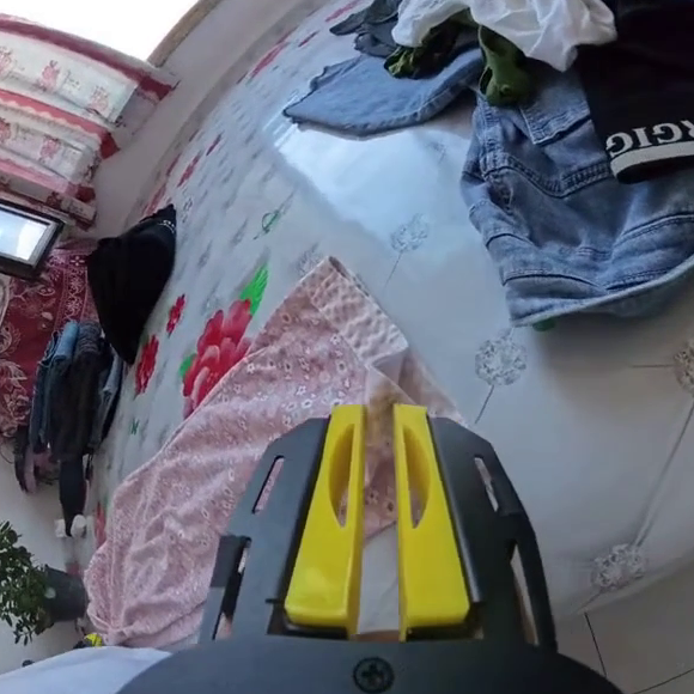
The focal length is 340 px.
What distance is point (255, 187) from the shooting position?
638 mm

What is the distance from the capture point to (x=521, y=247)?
0.643 ft

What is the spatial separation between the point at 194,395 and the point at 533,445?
20.47 inches

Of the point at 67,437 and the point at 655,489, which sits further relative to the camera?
the point at 67,437

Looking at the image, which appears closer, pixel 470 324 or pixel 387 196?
pixel 470 324

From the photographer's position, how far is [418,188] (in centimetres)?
34.3

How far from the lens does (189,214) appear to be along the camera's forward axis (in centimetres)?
93.4

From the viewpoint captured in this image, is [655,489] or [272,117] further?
[272,117]

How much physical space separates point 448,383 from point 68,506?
5.571ft

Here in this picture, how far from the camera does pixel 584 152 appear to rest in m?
0.189

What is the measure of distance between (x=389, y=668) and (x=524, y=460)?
19.1cm

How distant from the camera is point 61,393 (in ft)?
2.715

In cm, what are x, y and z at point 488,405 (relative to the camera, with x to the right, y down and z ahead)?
(10.0, 3.8, 22.1)

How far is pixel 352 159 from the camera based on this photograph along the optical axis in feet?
1.461

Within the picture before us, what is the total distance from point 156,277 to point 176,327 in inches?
9.93

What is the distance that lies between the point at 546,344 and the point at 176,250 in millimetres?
974

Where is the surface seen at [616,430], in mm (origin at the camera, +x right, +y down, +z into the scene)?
(164, 43, 160)

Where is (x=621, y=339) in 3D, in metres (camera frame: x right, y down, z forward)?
(0.175, -0.014, 0.175)

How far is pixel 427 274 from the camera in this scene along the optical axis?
29.7 centimetres

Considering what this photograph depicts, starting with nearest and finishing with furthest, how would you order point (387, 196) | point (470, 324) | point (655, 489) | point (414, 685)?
point (414, 685)
point (655, 489)
point (470, 324)
point (387, 196)

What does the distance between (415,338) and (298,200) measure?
334 mm

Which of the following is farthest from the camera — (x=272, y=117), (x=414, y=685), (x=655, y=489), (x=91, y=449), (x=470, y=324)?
(x=91, y=449)

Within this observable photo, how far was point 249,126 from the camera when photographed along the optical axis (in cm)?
86.8
